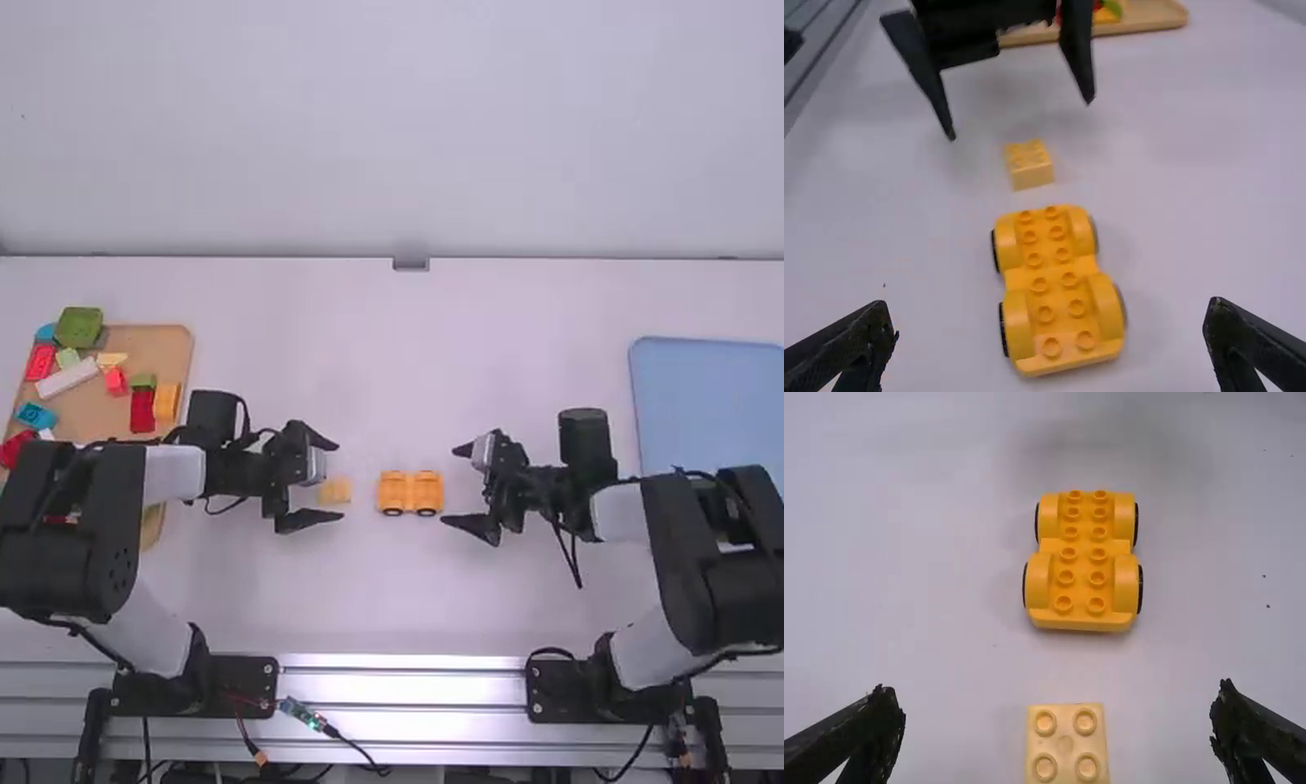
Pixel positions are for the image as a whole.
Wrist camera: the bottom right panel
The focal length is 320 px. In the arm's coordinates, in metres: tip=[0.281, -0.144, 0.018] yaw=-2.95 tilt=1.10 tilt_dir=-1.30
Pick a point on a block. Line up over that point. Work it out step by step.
Block: pixel (1066, 746)
Going straight down, the gripper lands at: (1067, 733)
Offset right in the picture ≈ 0.000 m
Offset up in the picture ≈ -0.004 m
Picture right, in the arm's axes = (cos(yaw), sin(yaw)) = (cos(-2.95), sin(-2.95)) = (-0.982, -0.190)
Picture up, in the arm's axes = (-sin(yaw), cos(yaw)) = (0.190, -0.982)
Move = offset right * picture right + offset up * picture up = 0.000 * (-0.982, -0.190) + (-0.004) * (0.190, -0.982) = (-0.001, 0.004) m
New position = tip + move = (0.281, -0.144) + (-0.001, 0.004) = (0.280, -0.140) m
Distance to move = sqrt((-0.001)^2 + 0.004^2) = 0.004 m
Lined up before the move (within 0.02 m)? 0.004 < 0.02, so yes
